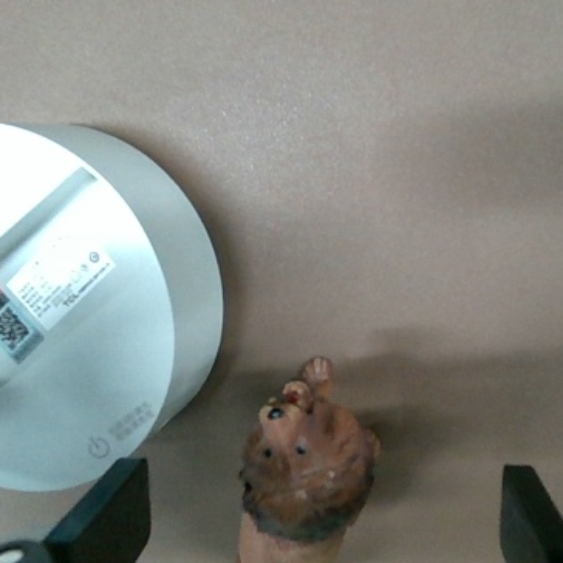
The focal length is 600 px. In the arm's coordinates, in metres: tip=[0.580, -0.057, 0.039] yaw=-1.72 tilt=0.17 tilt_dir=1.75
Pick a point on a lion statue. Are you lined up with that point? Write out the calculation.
Lion statue: pixel (307, 480)
Going straight down, the gripper lands at: (326, 499)
Offset right in the picture: about 0.001 m
Offset up in the picture: about 0.019 m
Picture right, in the arm's axes = (cos(yaw), sin(yaw)) = (cos(-1.72), sin(-1.72)) = (-0.149, -0.989)
Picture up, in the arm's axes = (-sin(yaw), cos(yaw)) = (0.989, -0.149)
Move = offset right * picture right + offset up * picture up = 0.001 * (-0.149, -0.989) + 0.019 * (0.989, -0.149) = (0.019, -0.004) m
Target = tip + move = (0.580, -0.057) + (0.019, -0.004) = (0.599, -0.061) m
Distance to move = sqrt(0.019^2 + (-0.004)^2) = 0.019 m
Lined up (within 0.02 m)? 0.019 < 0.02, so yes
